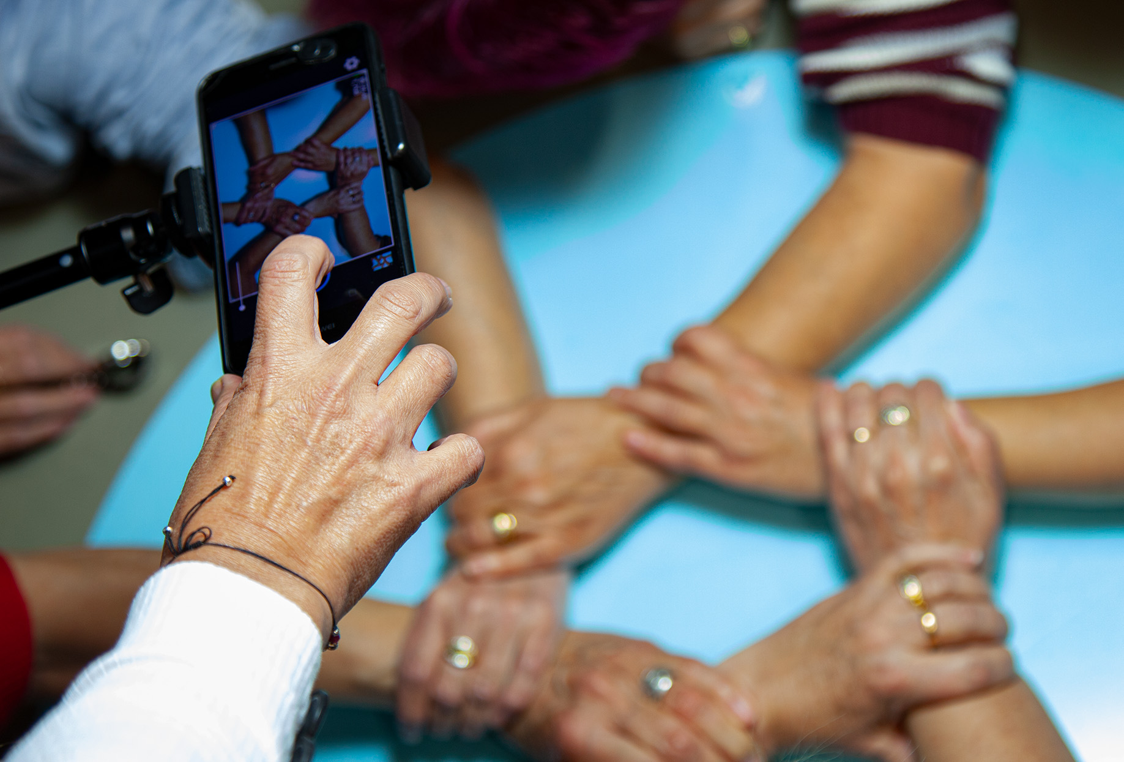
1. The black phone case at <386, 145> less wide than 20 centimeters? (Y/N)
Y
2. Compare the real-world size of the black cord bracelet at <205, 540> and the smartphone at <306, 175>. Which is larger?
bigger is the smartphone
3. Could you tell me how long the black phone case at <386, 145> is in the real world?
Estimated 14.1 centimeters.
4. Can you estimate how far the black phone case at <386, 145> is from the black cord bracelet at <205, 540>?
Straight line: 16.1 centimeters.
